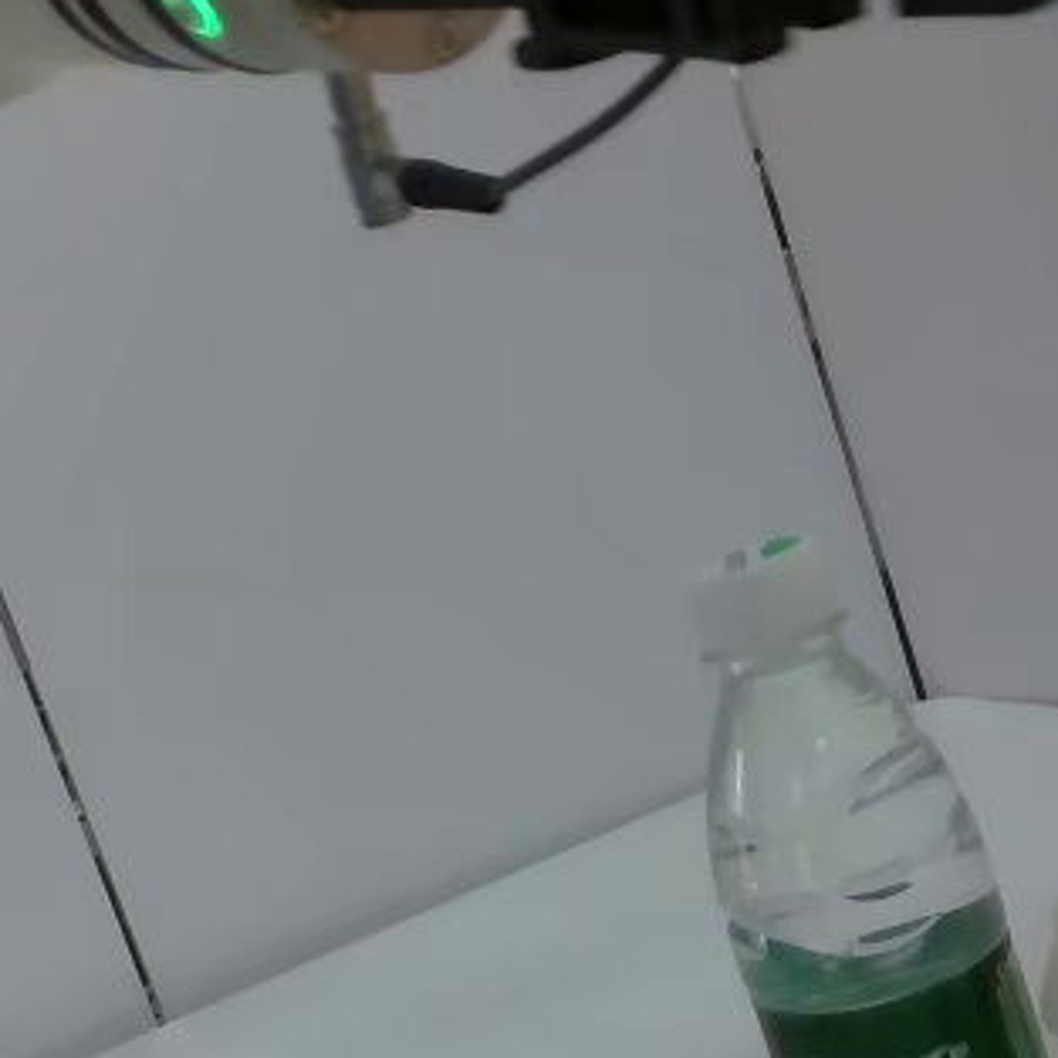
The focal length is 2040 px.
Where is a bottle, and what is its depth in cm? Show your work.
Position in the image: (850, 860)
Opposite edges: (744, 979), (998, 897)
Size in pixels = √((998 - 744)² + (979 - 897)²) = 267 px
Real size ≈ 5.8 cm
Depth = focal length · real size / size in pixels = 2040 · 5.8 / 267 = 44.3 cm
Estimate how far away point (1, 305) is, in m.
0.862
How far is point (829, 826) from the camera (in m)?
0.436
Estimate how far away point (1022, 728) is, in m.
0.901
